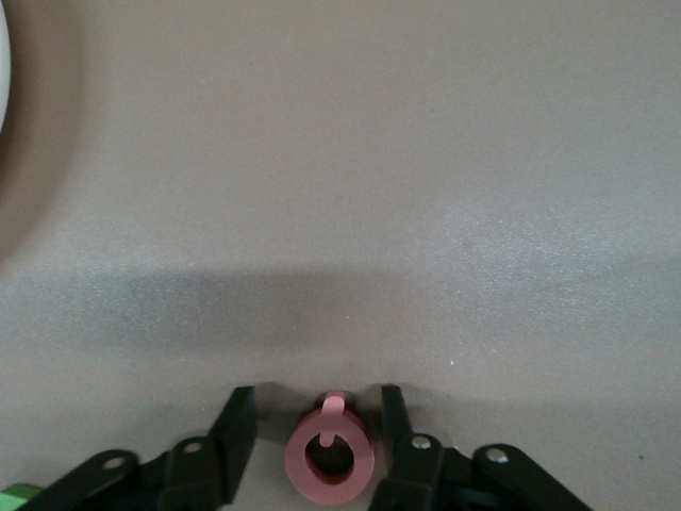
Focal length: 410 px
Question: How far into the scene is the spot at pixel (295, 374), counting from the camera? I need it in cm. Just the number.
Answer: 16.0

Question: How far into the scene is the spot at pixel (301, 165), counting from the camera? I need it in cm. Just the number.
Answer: 16.7

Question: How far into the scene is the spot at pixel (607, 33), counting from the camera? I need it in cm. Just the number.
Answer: 16.1

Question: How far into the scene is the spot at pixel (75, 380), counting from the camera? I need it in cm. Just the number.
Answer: 16.7

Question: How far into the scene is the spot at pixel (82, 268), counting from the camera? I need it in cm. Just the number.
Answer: 17.0

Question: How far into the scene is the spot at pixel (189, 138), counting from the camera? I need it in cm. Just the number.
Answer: 17.1

